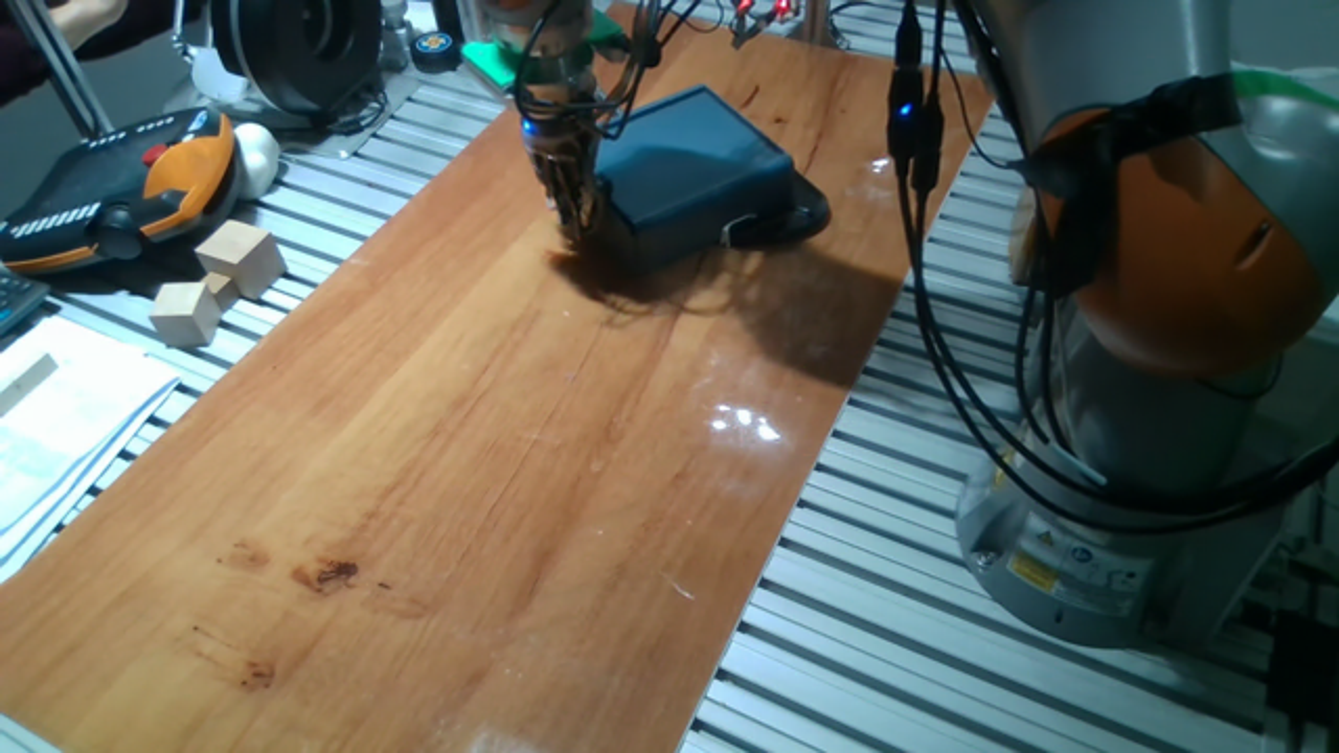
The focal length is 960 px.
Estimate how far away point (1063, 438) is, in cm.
68.4
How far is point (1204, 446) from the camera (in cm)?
65.0
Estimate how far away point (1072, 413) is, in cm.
68.4
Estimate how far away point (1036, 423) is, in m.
0.706
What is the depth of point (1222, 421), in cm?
64.7
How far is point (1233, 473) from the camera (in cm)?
65.9
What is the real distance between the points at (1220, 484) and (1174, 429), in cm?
5.1
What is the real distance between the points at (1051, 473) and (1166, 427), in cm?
8.3
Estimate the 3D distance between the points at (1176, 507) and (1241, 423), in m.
0.070
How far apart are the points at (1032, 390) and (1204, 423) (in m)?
0.116
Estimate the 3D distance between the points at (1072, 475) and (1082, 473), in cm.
0.8
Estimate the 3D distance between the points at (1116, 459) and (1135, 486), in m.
0.022
